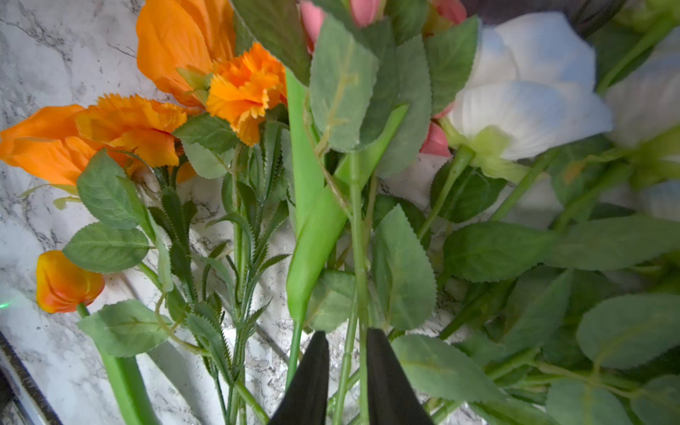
Input: Work out how far the point at (575, 359) is from the point at (292, 35). I need it in centimeters. A rough figure will do.
Output: 20 centimeters
Input: The point at (265, 340) vs the point at (264, 215), which is nearer the lens?
Output: the point at (264, 215)
Input: Any idea how far the point at (264, 215) is from the point at (265, 340) (centimeters)? A rough figure will do.
Output: 9 centimeters
Input: Depth estimate for the point at (575, 359), please. I need it in centimeters. A rough figure will do.
Output: 13 centimeters
